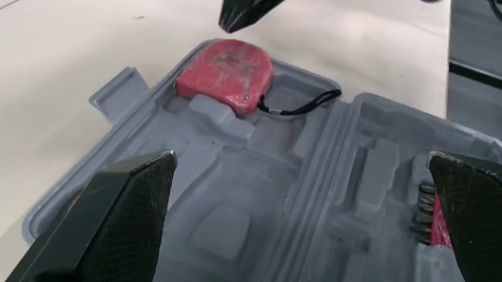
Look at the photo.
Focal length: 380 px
Query: Measure the width of the red tape measure from the image.
Options: 10.0 centimeters | 3.8 centimeters | 16.3 centimeters | 6.1 centimeters
Result: 6.1 centimeters
Query: What's the camera depth reading for the red tape measure?
Options: 11.7 centimeters | 27.5 centimeters | 17.9 centimeters
Result: 27.5 centimeters
